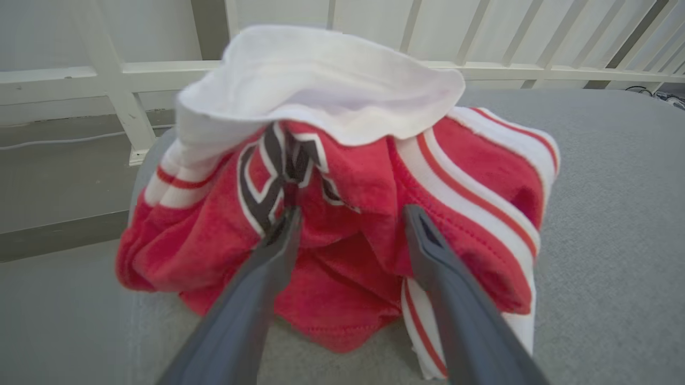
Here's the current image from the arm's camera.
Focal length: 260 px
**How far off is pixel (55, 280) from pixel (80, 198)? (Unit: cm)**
~13 cm.

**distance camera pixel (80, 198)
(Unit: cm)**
~42 cm.

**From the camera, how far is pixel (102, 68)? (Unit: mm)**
~412 mm.

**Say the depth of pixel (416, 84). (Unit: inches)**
~5 in.

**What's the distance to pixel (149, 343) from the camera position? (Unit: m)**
~0.10 m.

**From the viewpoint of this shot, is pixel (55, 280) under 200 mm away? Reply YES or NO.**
NO.

